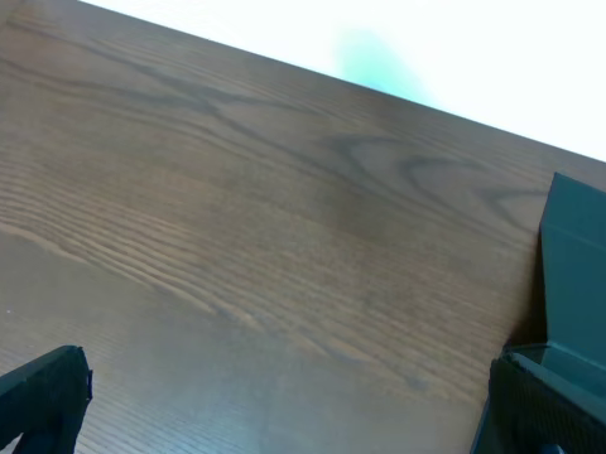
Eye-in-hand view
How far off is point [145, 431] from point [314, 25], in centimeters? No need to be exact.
50 cm
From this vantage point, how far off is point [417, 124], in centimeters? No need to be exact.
55 cm
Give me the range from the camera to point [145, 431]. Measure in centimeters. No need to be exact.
42 cm
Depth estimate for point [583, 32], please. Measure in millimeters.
393 mm
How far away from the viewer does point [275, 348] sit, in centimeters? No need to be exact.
45 cm
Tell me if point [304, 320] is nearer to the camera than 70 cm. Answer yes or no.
yes
